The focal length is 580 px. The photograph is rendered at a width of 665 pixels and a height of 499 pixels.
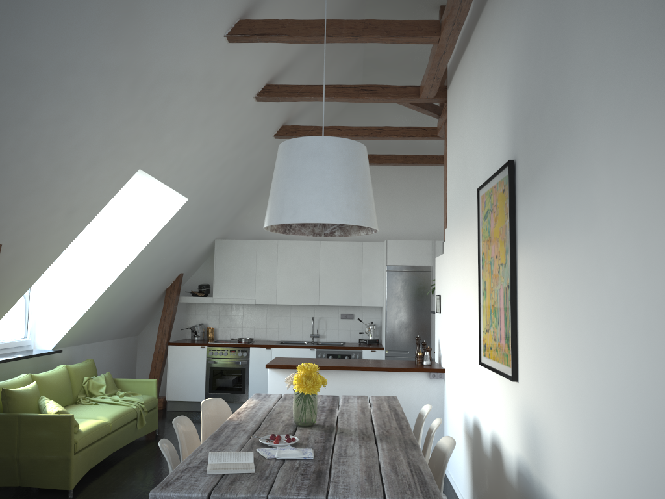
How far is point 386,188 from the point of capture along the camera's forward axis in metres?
8.63

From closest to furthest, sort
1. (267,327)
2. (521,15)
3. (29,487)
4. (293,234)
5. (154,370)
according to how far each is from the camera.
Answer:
(521,15)
(293,234)
(29,487)
(154,370)
(267,327)

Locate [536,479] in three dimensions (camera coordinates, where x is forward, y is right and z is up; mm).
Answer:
(2690, 951, -1075)

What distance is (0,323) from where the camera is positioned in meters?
23.8

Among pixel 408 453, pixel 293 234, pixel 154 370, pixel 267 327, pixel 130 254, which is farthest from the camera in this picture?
pixel 267 327

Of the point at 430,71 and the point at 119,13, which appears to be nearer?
the point at 119,13

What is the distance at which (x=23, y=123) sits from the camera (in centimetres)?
324

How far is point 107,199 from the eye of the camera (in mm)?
4699

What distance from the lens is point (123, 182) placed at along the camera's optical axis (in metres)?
4.72

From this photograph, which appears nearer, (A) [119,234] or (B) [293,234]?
(B) [293,234]

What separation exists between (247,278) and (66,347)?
255 centimetres

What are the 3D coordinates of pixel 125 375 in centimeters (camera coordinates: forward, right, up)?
(811, -292, -177)

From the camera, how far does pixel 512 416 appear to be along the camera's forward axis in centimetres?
311

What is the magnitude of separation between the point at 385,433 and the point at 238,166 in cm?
426

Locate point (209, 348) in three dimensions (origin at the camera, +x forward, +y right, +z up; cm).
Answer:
(777, -166, -134)

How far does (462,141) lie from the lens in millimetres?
4697

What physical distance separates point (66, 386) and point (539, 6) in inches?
206

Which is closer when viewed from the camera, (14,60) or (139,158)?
(14,60)

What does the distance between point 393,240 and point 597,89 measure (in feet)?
18.9

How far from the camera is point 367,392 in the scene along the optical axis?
541cm

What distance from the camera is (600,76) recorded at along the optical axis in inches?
80.8

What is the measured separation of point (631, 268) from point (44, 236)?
399 centimetres

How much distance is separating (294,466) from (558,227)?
1566 millimetres
